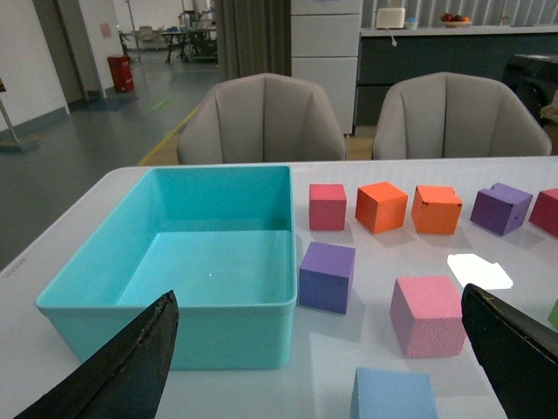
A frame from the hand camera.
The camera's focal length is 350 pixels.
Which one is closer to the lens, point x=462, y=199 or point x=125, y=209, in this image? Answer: Point x=125, y=209
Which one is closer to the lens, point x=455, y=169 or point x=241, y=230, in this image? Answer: Point x=241, y=230
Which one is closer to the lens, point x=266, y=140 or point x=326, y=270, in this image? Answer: Point x=326, y=270
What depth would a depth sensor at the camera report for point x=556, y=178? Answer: About 75.3 centimetres
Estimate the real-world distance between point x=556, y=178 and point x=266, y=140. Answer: About 73.2 centimetres
